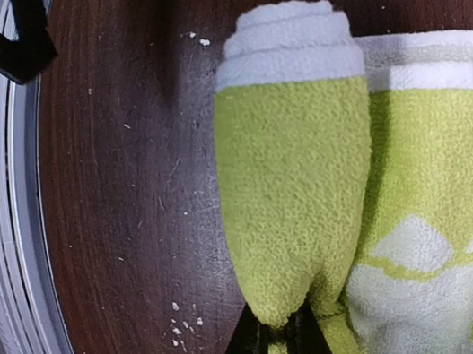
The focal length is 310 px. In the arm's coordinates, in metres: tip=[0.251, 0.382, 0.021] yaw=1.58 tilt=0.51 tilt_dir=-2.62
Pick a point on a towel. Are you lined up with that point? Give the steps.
Towel: pixel (388, 161)
Going straight down, the gripper lands at: (278, 304)
Gap right in the picture ≈ 0.032 m
Gap up in the picture ≈ 0.049 m
Picture right, in the arm's axes = (cos(yaw), sin(yaw)) = (cos(1.58), sin(1.58)) = (-0.009, 1.000)
Picture up, in the arm's axes = (-sin(yaw), cos(yaw)) = (-1.000, -0.009)
Move = gap right * picture right + gap up * picture up = 0.032 * (-0.009, 1.000) + 0.049 * (-1.000, -0.009) = (-0.049, 0.032) m
New position = tip + move = (0.251, 0.382) + (-0.049, 0.032) = (0.202, 0.414) m
Length of the move = sqrt((-0.049)^2 + 0.032^2) = 0.059 m
Lined up (within 0.02 m)? 0.059 >= 0.02, so no
